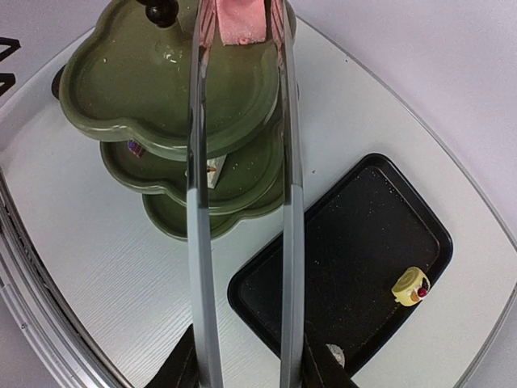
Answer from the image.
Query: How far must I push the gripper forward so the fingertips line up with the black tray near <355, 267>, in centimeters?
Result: 24.8 cm
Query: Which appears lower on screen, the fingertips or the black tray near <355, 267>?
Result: the fingertips
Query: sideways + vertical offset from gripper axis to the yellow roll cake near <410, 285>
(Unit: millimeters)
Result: 238 mm right, 190 mm down
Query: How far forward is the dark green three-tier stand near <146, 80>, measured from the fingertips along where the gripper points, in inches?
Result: 6.1 in
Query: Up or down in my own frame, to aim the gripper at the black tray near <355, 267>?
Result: down
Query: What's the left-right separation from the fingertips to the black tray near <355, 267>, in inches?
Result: 6.4 in right
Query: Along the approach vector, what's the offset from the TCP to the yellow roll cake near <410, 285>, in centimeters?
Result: 19.3 cm
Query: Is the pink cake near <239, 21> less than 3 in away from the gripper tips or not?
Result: no
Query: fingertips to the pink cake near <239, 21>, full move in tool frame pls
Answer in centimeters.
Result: 0.7 cm left, 12.2 cm up, 14.6 cm forward
